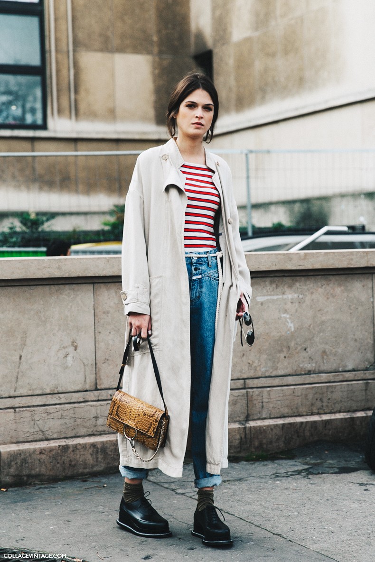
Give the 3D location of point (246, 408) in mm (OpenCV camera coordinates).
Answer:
(400, 872, 5246)

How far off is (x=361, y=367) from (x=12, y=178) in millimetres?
7788

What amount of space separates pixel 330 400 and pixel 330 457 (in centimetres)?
47

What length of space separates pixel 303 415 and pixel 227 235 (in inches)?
83.2

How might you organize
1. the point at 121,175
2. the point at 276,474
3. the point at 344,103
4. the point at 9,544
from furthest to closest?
1. the point at 344,103
2. the point at 121,175
3. the point at 276,474
4. the point at 9,544

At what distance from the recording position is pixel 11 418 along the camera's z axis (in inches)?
185

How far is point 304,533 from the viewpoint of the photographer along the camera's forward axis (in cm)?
372

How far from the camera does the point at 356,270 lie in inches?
217

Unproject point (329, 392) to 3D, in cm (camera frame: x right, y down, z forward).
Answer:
(101, 79, 546)

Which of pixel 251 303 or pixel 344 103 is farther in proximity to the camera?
pixel 344 103

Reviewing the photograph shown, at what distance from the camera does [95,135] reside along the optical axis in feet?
56.6

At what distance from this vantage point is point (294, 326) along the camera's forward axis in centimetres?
538

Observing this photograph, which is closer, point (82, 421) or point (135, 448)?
point (135, 448)

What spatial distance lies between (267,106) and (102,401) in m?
11.9

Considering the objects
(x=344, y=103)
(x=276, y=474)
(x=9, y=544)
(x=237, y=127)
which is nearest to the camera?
(x=9, y=544)

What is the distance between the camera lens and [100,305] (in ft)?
16.2

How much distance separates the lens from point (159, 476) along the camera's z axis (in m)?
4.80

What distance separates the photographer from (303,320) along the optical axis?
5402mm

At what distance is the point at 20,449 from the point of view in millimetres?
4633

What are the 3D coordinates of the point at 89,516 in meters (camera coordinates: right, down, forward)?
(-0.51, 1.23, 4.01)

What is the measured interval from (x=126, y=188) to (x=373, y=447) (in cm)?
954

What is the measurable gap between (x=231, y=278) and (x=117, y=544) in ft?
4.46
